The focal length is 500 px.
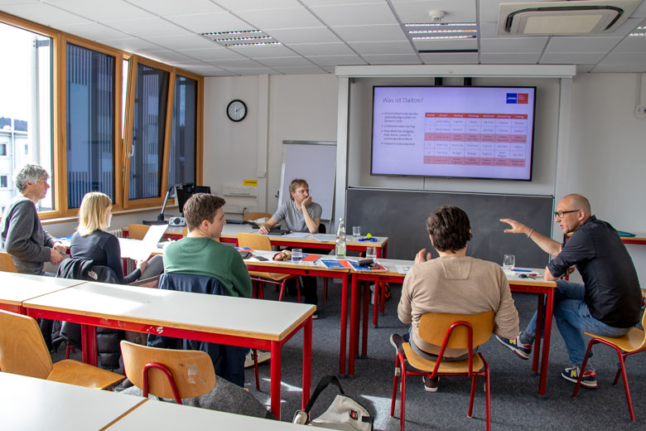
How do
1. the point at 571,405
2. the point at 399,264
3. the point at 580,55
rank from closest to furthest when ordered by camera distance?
the point at 571,405 < the point at 399,264 < the point at 580,55

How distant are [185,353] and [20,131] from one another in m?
4.09

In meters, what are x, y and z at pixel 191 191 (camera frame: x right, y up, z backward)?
(-1.52, 0.28, -5.75)

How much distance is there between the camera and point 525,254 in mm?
6012

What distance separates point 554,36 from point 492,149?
173cm

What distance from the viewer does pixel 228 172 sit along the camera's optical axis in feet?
24.7

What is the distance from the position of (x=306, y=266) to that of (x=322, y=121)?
3831mm

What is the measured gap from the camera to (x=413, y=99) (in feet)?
20.7

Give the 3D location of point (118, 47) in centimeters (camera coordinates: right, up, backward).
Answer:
(-235, 192, -568)

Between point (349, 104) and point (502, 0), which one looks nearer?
point (502, 0)

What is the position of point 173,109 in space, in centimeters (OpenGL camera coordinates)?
(-210, 148, -696)

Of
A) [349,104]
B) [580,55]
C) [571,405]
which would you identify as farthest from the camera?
[349,104]

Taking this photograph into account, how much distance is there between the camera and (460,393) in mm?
3160

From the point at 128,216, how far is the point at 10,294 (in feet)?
12.2

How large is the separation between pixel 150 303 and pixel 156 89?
4.77 meters

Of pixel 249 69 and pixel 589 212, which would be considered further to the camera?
pixel 249 69

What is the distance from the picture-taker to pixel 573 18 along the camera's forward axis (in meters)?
3.86

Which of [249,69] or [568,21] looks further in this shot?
[249,69]

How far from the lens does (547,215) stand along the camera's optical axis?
596 cm

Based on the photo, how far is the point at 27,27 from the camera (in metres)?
4.64

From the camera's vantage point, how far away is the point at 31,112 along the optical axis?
4.92 metres

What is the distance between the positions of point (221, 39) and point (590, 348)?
14.6 ft

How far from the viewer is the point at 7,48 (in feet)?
15.3
